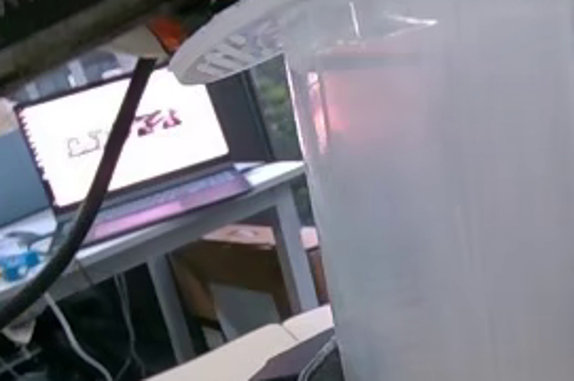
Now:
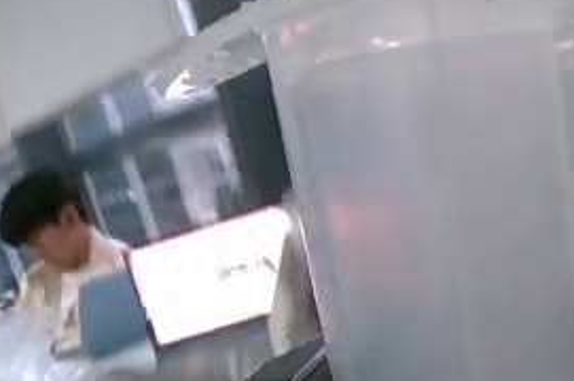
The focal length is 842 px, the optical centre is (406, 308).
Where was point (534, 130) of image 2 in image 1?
moved
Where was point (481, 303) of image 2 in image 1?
moved
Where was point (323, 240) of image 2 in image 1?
moved
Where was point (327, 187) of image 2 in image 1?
moved
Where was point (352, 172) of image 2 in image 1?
moved
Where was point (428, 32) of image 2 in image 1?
moved
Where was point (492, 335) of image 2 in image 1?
moved
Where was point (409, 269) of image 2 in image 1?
moved
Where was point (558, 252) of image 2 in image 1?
moved
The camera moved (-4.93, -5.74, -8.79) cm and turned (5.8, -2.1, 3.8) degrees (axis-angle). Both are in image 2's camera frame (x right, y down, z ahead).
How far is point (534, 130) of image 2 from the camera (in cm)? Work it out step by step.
In image 1: it moved, so can't triangulate
Depth ≈ 8.0 cm
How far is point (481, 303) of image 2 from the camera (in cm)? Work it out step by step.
In image 1: it moved, so can't triangulate
Depth ≈ 8.2 cm
